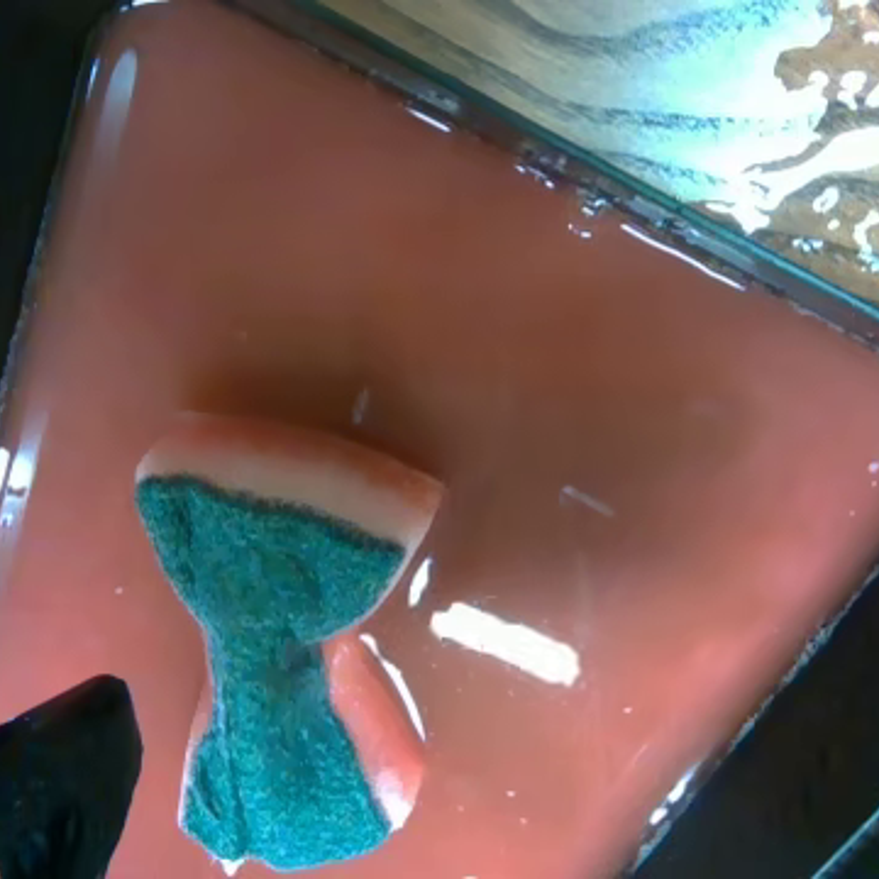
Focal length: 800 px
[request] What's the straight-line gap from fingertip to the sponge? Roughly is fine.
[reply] around 65 millimetres
